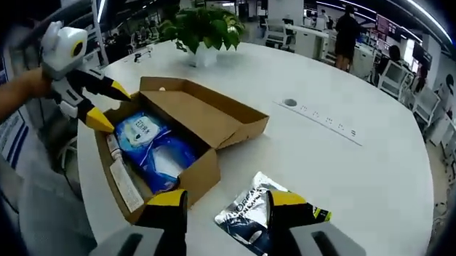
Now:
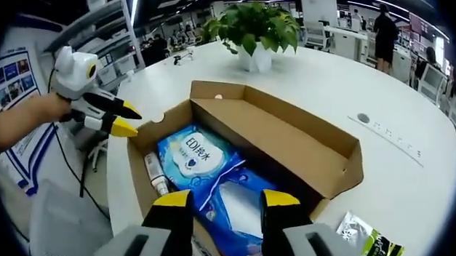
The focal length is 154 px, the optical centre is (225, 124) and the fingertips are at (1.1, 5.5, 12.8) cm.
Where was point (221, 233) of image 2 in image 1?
[150, 176]
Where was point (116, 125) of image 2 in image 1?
[89, 116]
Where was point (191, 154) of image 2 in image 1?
[138, 131]
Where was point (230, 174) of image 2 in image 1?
[161, 140]
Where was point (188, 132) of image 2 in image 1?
[138, 116]
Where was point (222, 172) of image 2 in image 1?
[154, 138]
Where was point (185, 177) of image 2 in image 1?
[133, 147]
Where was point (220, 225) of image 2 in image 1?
[149, 171]
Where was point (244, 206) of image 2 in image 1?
[167, 159]
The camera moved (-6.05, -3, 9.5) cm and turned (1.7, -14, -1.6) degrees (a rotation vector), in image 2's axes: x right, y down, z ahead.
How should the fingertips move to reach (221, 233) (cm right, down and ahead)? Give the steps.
Same point in image 1: (150, 176)
Lens distortion: too large to triangulate
Depth ≈ 13.7 cm
Right of the camera ≈ -0.5 cm
Down from the camera ≈ 12.0 cm
From the fingertips = (right, down, depth) - fingertips = (-0.5, 12.0, 13.7) - (1.1, 5.5, 12.8) = (-1.6, 6.5, 0.9) cm
Between the fingers? no
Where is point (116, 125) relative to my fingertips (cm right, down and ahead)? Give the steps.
Same point in image 1: (89, 116)
Lens distortion: too large to triangulate
Depth ≈ 18.7 cm
Right of the camera ≈ -16.4 cm
Down from the camera ≈ 0.1 cm
From the fingertips = (right, down, depth) - fingertips = (-16.4, 0.1, 18.7) - (1.1, 5.5, 12.8) = (-17.5, -5.4, 5.9) cm
Between the fingers? no
